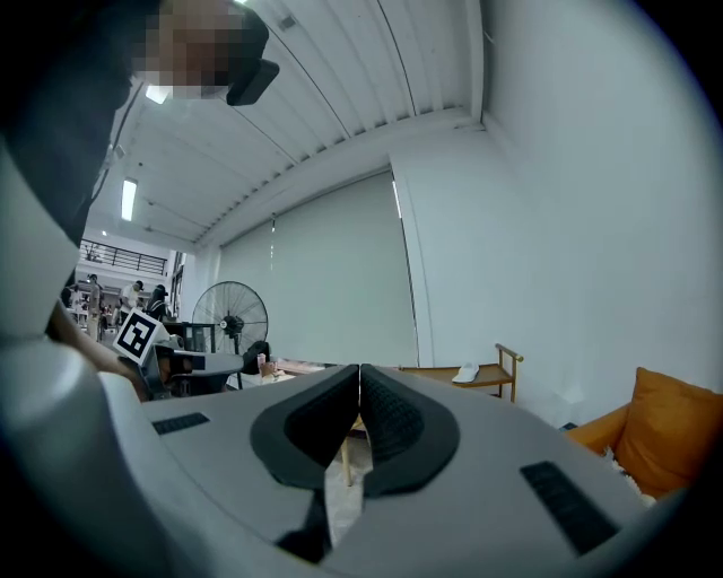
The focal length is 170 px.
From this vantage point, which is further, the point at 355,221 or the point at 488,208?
the point at 355,221

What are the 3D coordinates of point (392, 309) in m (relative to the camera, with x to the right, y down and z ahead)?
(0.240, 0.199, 1.357)

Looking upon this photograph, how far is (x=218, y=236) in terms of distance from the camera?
256.7 centimetres

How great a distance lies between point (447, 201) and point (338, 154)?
1.174 metres

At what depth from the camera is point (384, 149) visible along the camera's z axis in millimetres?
1389

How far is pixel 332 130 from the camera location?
4.421 feet

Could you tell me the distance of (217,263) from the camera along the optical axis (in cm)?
278.8

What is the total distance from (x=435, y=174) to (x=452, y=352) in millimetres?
1380

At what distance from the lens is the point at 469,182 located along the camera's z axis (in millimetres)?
1084

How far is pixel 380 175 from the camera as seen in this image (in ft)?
5.135

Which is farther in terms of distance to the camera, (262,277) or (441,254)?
(262,277)

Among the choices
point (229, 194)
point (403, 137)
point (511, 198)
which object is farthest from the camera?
point (229, 194)

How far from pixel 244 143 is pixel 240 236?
1684 millimetres

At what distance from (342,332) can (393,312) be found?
507mm

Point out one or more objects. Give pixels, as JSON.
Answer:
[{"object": "fan", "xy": [229, 316]}]

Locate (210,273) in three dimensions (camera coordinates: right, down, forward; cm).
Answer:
(-294.0, -22.3, 265.7)

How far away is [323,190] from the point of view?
183.4 cm

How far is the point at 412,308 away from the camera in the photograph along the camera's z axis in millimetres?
1291
